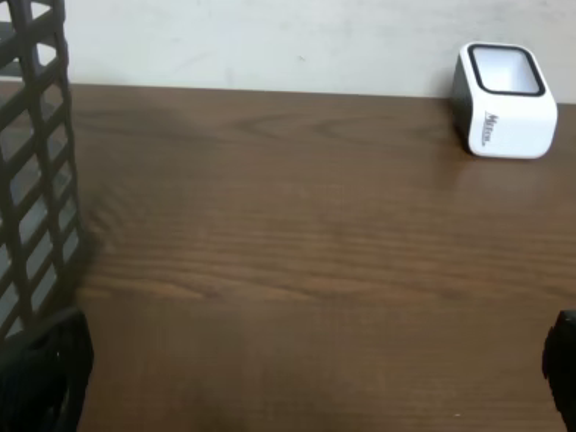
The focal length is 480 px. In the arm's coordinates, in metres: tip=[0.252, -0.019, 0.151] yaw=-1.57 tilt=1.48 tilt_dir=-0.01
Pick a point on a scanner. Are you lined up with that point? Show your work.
Scanner: at (506, 102)
Going straight down, the gripper lands: below the image
Error right in the image ≈ 0.197 m
Error up in the image ≈ 0.371 m
Image right, in the arm's axes = (cos(yaw), sin(yaw)) = (cos(-1.57), sin(-1.57)) = (0.001, -1.000)
Image up, in the arm's axes = (-sin(yaw), cos(yaw)) = (1.000, 0.001)
Move = error right * image right + error up * image up = 0.197 * (0.001, -1.000) + 0.371 * (1.000, 0.001) = (0.371, -0.197) m
Target = tip + move = (0.252, -0.019) + (0.371, -0.197) = (0.623, -0.216) m
Distance to move = sqrt(0.371^2 + (-0.197)^2) = 0.420 m
Lined up (within 0.02 m)? 0.420 >= 0.02, so no
